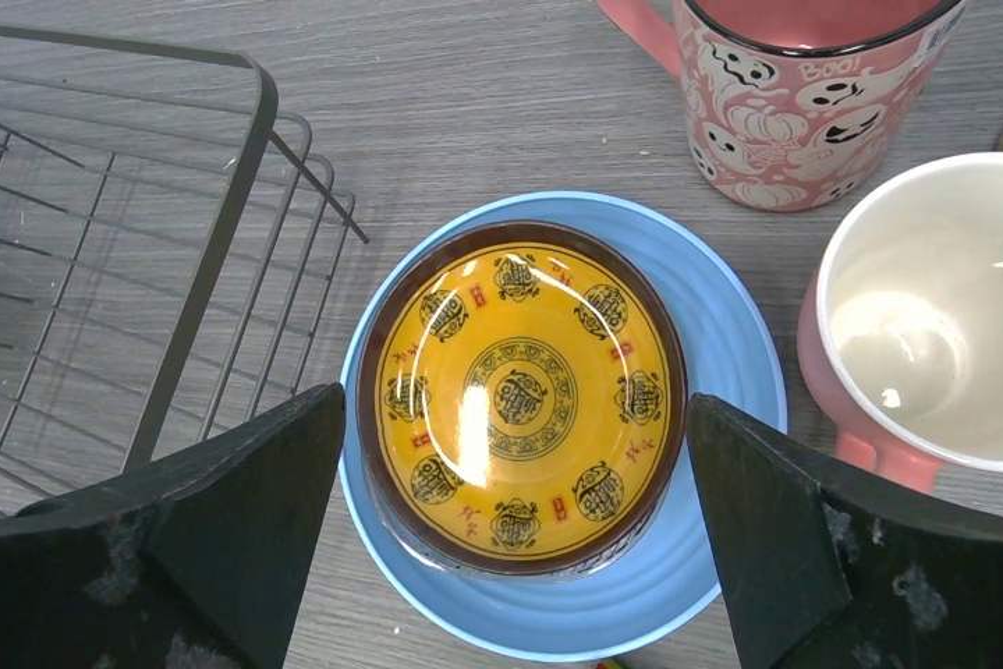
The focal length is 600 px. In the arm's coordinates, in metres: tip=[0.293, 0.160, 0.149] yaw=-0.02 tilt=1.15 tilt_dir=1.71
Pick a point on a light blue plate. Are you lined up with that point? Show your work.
Light blue plate: at (595, 616)
Spot straight below the gripper: (603, 438)
Offset right in the picture ~ -0.006 m
Offset up in the picture ~ -0.071 m
Picture right, in the arm's axes = (cos(yaw), sin(yaw)) = (cos(-0.02), sin(-0.02)) = (1.000, -0.020)
Picture up, in the arm's axes = (-sin(yaw), cos(yaw)) = (0.020, 1.000)
Move = offset right * picture right + offset up * picture up = -0.006 * (1.000, -0.020) + (-0.071) * (0.020, 1.000) = (-0.007, -0.071) m
Target = tip + move = (0.293, 0.160) + (-0.007, -0.071) = (0.286, 0.089) m
Length of the move = sqrt((-0.007)**2 + (-0.071)**2) = 0.071 m
Lined up (within 0.02 m)? 0.071 >= 0.02, so no
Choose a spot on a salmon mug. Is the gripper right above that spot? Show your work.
Salmon mug: at (800, 73)
Spot straight below the gripper: (603, 438)
Offset right in the picture ~ 0.077 m
Offset up in the picture ~ 0.093 m
Picture right, in the arm's axes = (cos(yaw), sin(yaw)) = (cos(-0.02), sin(-0.02)) = (1.000, -0.020)
Picture up, in the arm's axes = (-sin(yaw), cos(yaw)) = (0.020, 1.000)
Move = offset right * picture right + offset up * picture up = 0.077 * (1.000, -0.020) + 0.093 * (0.020, 1.000) = (0.079, 0.091) m
Target = tip + move = (0.293, 0.160) + (0.079, 0.091) = (0.372, 0.251) m
Length of the move = sqrt(0.079**2 + 0.091**2) = 0.121 m
Lined up (within 0.02 m)? 0.121 >= 0.02, so no
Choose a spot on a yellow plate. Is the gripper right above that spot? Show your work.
Yellow plate: at (521, 390)
Spot straight below the gripper: (603, 438)
Offset right in the picture ~ -0.036 m
Offset up in the picture ~ 0.021 m
Picture right, in the arm's axes = (cos(yaw), sin(yaw)) = (cos(-0.02), sin(-0.02)) = (1.000, -0.020)
Picture up, in the arm's axes = (-sin(yaw), cos(yaw)) = (0.020, 1.000)
Move = offset right * picture right + offset up * picture up = -0.036 * (1.000, -0.020) + 0.021 * (0.020, 1.000) = (-0.036, 0.022) m
Target = tip + move = (0.293, 0.160) + (-0.036, 0.022) = (0.257, 0.182) m
Length of the move = sqrt((-0.036)**2 + 0.022**2) = 0.042 m
Lined up (within 0.02 m)? 0.042 >= 0.02, so no
